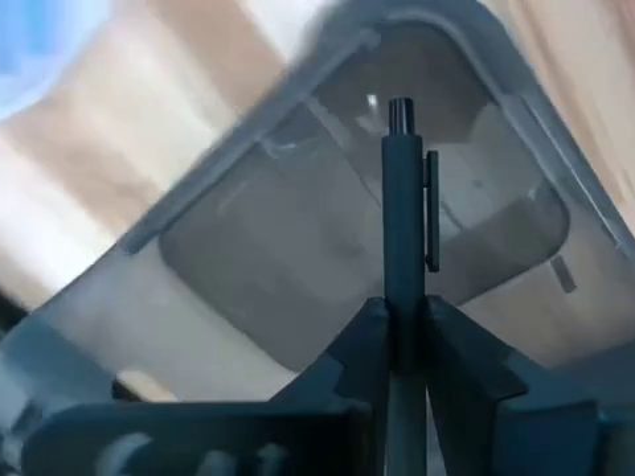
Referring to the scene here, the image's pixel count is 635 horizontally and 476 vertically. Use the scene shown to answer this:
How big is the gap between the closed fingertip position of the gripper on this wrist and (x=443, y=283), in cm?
10.0

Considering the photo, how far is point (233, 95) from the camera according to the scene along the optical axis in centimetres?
17.8

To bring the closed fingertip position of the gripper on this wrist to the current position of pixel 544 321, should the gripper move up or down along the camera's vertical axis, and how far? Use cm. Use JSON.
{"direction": "down", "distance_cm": 2.1}

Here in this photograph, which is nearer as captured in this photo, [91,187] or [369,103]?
[369,103]

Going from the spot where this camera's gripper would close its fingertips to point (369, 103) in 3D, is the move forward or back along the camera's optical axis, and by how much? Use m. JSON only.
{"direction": "forward", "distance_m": 0.058}

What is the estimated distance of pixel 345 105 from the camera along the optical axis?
168 millimetres

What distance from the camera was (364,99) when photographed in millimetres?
166

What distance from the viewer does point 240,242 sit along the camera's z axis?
213 mm

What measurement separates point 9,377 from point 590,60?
35.3 centimetres

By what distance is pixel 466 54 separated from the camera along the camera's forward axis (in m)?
0.149

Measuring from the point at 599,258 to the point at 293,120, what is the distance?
5.70 inches

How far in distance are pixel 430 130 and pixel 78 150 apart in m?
0.159

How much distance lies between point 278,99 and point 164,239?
0.314 feet

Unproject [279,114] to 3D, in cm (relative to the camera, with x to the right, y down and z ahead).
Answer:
(-1.5, -5.0, 17.7)

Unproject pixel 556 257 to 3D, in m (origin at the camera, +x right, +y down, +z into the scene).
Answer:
(0.106, 0.008, 0.179)

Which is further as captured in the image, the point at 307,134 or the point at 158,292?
the point at 158,292

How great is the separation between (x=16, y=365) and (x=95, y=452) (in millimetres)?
300

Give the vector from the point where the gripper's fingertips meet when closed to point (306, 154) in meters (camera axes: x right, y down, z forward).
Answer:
(-0.026, -0.055, 0.075)

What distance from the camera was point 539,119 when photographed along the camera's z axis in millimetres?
154

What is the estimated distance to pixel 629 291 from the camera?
0.179m

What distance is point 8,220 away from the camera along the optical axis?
243mm

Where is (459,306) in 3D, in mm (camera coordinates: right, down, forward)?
(70, 34, 204)

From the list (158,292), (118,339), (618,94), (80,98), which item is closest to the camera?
(618,94)

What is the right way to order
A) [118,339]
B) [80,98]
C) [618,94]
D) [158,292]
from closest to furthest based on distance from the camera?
[618,94] < [80,98] < [158,292] < [118,339]

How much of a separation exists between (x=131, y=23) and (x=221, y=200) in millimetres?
77

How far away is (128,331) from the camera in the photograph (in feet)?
0.854

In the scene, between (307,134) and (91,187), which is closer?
(307,134)
